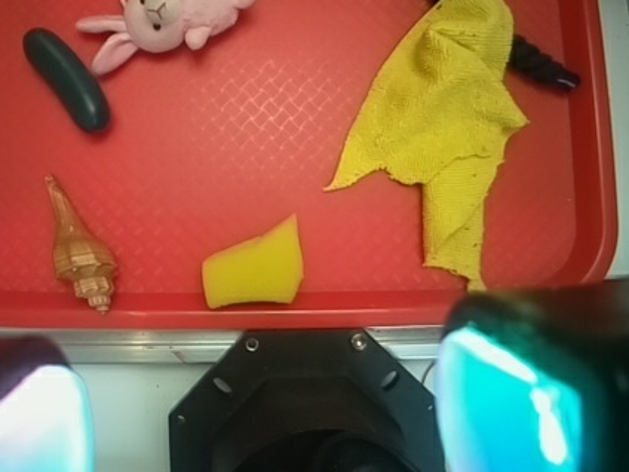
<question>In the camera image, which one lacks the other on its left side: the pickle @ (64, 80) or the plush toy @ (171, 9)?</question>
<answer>the pickle</answer>
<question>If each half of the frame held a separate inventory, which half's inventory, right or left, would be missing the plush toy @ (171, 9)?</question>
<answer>right</answer>
